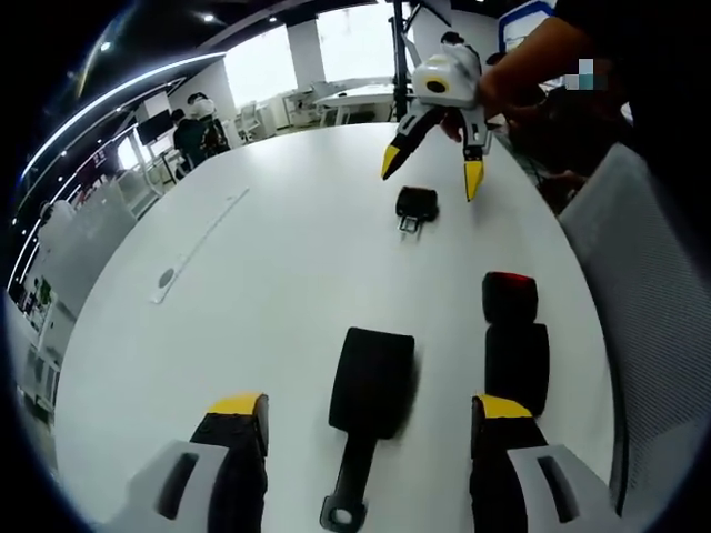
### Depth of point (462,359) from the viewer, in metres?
Depth: 0.170 m.

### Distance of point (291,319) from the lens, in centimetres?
It's roughly 20.9 cm from the lens.

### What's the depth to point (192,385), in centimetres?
It's roughly 17.1 cm from the lens.

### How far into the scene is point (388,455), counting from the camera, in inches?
About 5.2 in from the camera.

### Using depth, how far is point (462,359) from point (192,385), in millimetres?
roughly 253 mm

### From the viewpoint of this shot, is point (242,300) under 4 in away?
no

